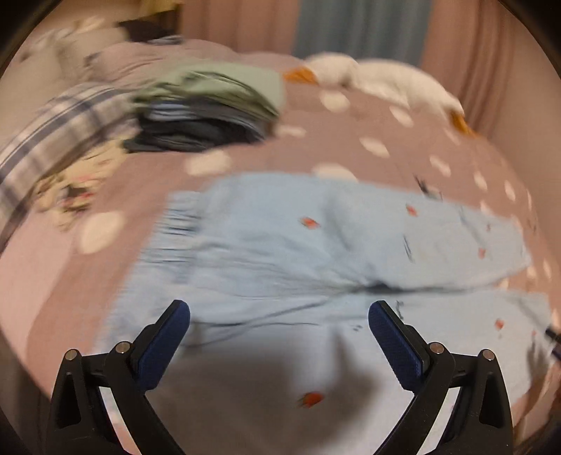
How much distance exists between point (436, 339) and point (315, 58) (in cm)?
83.9

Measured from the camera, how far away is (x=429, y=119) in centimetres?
47.2

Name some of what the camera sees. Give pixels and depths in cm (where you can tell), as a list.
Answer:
- pink polka-dot bed cover [350,139]: 41.5 cm
- white plush goose [379,83]: 57.1 cm
- plaid cloth [63,133]

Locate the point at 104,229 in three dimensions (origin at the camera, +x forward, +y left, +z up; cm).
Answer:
(20.3, 21.8, 1.2)

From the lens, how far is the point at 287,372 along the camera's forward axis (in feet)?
0.43

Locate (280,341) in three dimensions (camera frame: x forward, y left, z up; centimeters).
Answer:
(14.6, 0.0, -7.5)

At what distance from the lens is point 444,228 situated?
252mm

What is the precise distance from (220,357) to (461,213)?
0.42 metres

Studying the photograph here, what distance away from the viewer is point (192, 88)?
247mm

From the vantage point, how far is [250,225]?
21.2cm

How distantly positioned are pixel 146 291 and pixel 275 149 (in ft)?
0.97

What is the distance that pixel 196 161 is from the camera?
30.0 cm

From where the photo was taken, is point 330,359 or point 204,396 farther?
point 330,359

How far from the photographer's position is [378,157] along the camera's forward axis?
383 millimetres

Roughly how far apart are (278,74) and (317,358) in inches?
19.36

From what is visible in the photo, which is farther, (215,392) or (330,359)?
(330,359)

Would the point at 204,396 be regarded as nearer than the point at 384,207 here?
Yes

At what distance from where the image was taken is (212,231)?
0.19m
